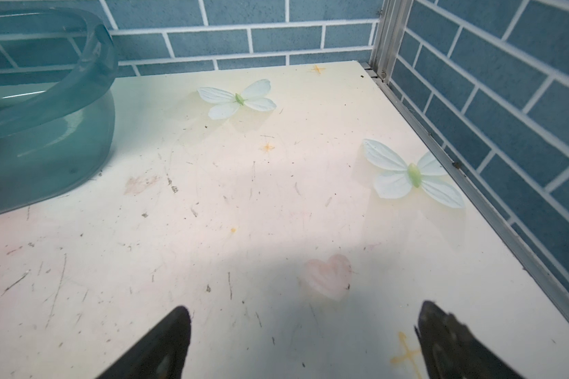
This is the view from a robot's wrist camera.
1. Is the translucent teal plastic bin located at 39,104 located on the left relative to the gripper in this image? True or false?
true
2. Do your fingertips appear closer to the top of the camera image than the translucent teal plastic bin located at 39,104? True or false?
False.
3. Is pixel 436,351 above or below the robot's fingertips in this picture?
Pixel 436,351 appears below the robot's fingertips in the picture.
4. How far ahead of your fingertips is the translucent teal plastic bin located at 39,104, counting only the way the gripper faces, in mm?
It's 99 millimetres.
